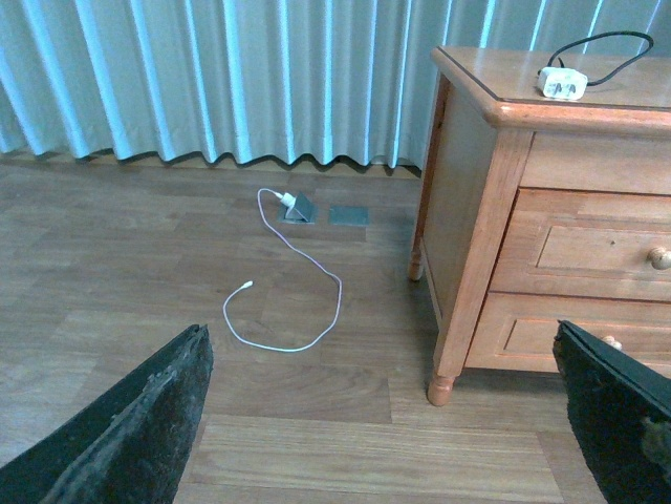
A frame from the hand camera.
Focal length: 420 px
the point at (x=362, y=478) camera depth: 61.3 centimetres
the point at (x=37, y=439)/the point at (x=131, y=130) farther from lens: the point at (x=131, y=130)
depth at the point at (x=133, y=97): 143.5 centimetres
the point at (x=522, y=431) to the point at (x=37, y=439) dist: 77.7 centimetres
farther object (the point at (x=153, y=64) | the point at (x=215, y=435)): the point at (x=153, y=64)
